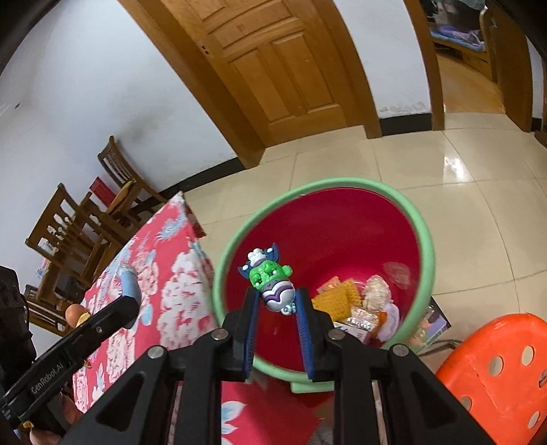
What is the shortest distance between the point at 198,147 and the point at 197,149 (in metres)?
0.027

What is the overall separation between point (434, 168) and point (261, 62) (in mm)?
1170

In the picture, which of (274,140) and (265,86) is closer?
(265,86)

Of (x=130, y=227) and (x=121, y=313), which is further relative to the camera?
(x=130, y=227)

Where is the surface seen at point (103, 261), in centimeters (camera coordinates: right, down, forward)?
(-106.5, 21.4, 101.9)

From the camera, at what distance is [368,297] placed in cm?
35.1

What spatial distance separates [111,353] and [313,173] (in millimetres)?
1187

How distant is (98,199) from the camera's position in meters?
1.862

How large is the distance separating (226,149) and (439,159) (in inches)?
54.05

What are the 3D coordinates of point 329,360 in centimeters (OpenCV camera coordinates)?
(2.1, 5.1, 6.7)

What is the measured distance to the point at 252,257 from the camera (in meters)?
0.141

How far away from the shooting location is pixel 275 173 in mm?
1363

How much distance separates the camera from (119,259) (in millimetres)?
447

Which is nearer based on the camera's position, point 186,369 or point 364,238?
point 186,369

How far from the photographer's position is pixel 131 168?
5.673ft

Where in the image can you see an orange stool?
(503, 379)

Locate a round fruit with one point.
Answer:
[77, 313]

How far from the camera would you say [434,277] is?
0.458ft

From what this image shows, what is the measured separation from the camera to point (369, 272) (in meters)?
0.382
